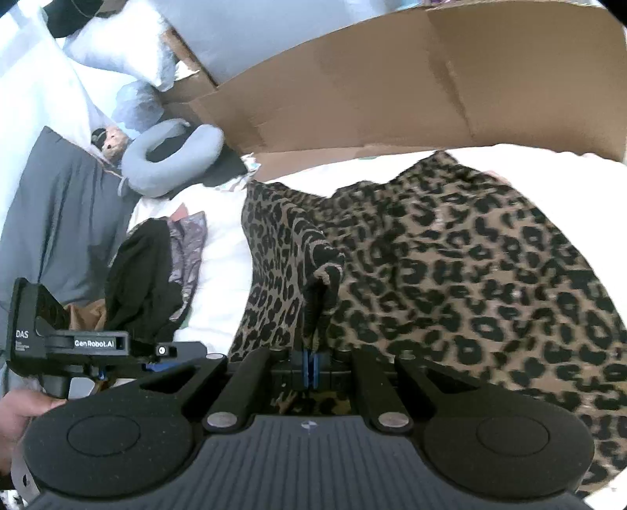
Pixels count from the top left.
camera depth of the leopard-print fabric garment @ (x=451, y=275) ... 0.24 m
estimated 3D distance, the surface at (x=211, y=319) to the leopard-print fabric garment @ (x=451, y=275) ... 0.31 m
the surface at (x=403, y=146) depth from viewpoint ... 0.43 m
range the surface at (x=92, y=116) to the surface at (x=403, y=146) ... 0.89 m
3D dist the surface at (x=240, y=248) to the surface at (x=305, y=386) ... 0.38 m
